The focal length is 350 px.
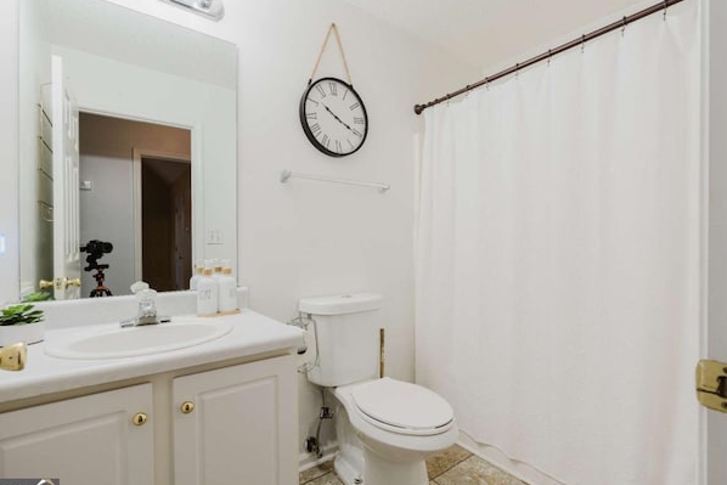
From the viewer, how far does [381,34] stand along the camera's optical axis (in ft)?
6.64

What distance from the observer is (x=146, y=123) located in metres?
1.39

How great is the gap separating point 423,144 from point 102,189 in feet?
5.48

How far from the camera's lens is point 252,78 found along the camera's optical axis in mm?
1617

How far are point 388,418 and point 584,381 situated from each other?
845 mm

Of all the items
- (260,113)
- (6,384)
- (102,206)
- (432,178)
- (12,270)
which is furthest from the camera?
(432,178)

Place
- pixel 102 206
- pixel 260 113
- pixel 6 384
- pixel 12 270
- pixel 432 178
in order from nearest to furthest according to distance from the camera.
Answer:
pixel 6 384, pixel 12 270, pixel 102 206, pixel 260 113, pixel 432 178

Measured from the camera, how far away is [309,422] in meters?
1.76

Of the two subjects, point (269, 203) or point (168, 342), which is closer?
point (168, 342)

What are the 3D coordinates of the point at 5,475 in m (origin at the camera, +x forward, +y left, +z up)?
(0.74, 0.74, -0.48)

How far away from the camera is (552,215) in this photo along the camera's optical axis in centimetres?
155

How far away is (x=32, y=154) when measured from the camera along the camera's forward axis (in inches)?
46.8

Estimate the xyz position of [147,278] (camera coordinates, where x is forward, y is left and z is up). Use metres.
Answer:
(1.39, 0.84, -0.14)

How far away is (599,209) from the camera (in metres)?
1.39

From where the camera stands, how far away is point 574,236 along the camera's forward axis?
1.47 meters

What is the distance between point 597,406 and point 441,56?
2135 mm

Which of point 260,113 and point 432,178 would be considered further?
point 432,178

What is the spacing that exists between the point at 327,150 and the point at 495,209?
91 centimetres

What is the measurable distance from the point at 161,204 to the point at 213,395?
0.83m

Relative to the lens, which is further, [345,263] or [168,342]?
[345,263]

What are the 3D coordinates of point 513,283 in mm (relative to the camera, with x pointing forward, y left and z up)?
(1679, -724, -199)

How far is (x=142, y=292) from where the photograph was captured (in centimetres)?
129

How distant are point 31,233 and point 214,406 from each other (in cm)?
85
